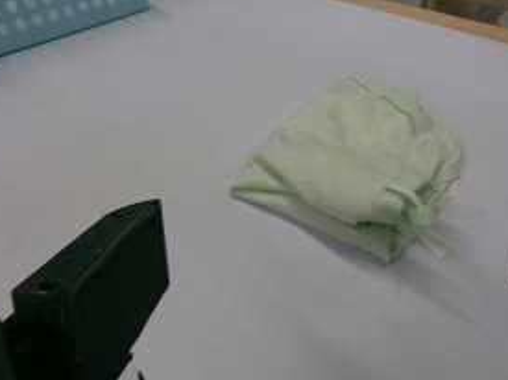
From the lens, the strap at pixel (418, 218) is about 6.8 in away.
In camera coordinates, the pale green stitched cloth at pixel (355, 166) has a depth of 7.7 in.
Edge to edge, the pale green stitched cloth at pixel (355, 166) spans 4.1 in.
